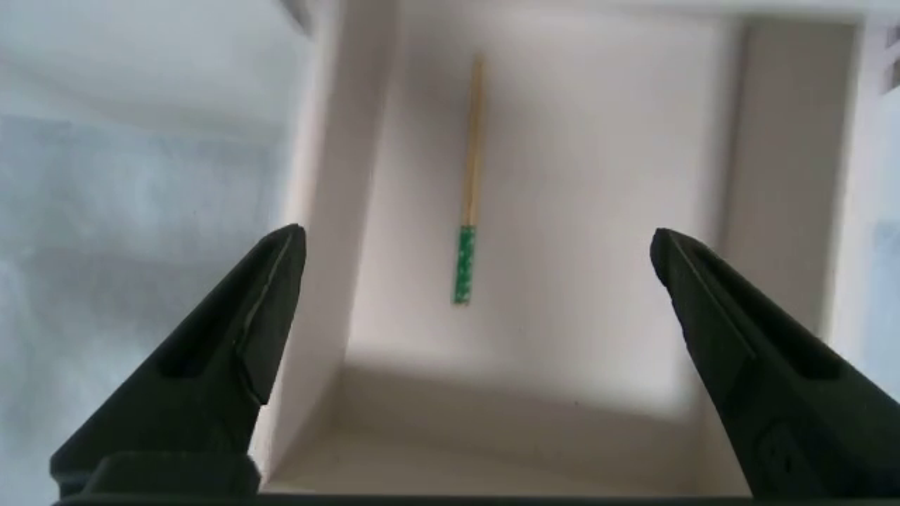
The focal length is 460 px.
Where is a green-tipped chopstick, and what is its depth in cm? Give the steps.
Pixel: (476, 89)
Endpoints: (461, 304), (481, 55)
Size in pixels = sqrt((481 - 461)**2 + (304 - 55)**2) = 250 px
True size ~ 22.2 cm
Distance from the camera = focal length * true size / size in pixels = 460 * 22.2 / 250 = 40.8 cm
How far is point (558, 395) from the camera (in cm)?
40.2
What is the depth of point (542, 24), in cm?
40.4
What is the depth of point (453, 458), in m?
0.396
